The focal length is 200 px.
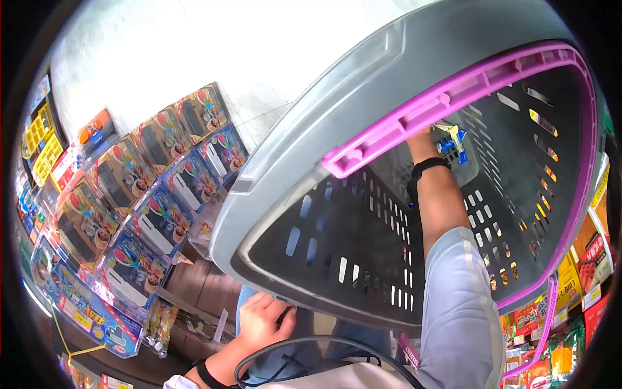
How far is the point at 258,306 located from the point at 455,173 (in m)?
0.61

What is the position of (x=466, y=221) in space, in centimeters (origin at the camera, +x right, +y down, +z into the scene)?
(20.7, 2.5, 22.3)

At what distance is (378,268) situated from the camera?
14.85 inches

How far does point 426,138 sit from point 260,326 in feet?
1.39

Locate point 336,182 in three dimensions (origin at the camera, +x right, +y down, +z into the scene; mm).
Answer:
(34, -42, 401)

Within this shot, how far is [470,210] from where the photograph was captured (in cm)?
48.1

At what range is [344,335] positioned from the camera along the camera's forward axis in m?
0.42

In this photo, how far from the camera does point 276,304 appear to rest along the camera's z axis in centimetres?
25.2

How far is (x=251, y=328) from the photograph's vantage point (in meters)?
0.23

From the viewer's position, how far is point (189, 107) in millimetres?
416

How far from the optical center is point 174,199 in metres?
0.40

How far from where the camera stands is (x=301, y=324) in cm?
32.1

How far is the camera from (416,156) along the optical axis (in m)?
0.33

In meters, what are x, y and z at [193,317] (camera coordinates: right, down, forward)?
(-0.339, 0.306, 0.392)
